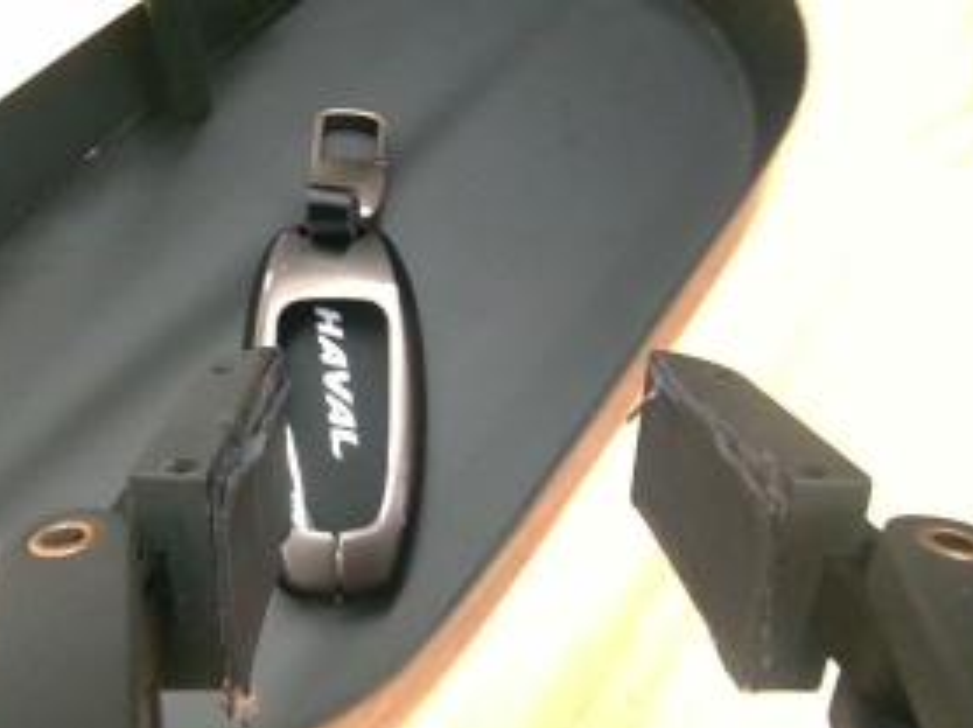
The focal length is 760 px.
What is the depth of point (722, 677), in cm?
16.7
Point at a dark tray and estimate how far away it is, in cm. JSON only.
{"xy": [22, 299], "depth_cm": 18.9}
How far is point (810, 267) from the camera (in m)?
0.21
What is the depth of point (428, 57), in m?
0.23
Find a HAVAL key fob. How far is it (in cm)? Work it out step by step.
Pixel: (330, 306)
Edge pixels: (311, 180), (370, 589)
Apparent size = sqrt((370 - 311)**2 + (589 - 180)**2) = 413 px
Actual size ~ 9.2 cm
Distance = focal length * actual size / apparent size = 760 * 9.2 / 413 = 16.9 cm
